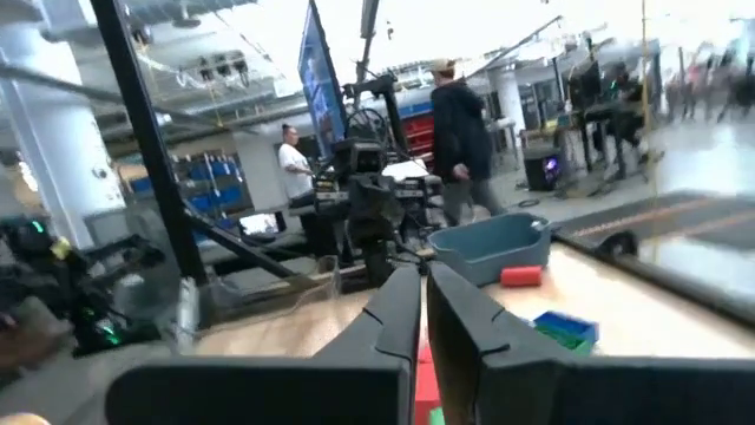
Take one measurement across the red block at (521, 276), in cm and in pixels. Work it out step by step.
Physical size ≈ 6.2 cm
Edges: (500, 278), (540, 276)
Apparent size = √((540 − 500)² + (278 − 276)²) = 40 px
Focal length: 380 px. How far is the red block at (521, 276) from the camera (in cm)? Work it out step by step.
Distance = focal length × physical size / apparent size = 380 × 6.2 / 40 = 58.9 cm
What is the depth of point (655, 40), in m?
4.420
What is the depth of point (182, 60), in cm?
449.0
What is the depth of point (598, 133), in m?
4.990
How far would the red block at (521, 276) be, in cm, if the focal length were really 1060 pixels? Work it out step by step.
Distance = focal length × physical size / apparent size = 1060 × 6.2 / 40 = 164.3 cm
